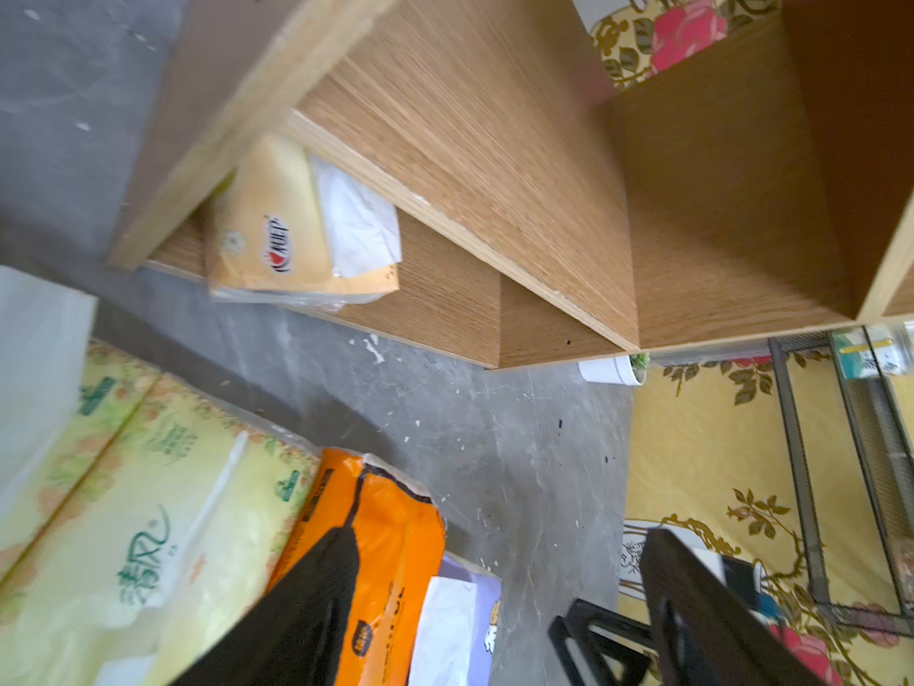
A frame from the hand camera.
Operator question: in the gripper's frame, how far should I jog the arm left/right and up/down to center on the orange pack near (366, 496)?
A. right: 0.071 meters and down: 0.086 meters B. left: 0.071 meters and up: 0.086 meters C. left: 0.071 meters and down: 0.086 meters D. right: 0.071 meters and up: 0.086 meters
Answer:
C
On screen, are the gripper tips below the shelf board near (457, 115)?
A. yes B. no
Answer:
A
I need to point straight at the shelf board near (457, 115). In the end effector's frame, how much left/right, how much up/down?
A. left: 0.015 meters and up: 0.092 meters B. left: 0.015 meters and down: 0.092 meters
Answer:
A
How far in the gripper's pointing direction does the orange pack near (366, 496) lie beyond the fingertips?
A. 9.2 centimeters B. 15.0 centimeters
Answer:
A
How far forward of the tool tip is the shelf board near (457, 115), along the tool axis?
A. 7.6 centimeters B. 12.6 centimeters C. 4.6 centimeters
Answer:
B
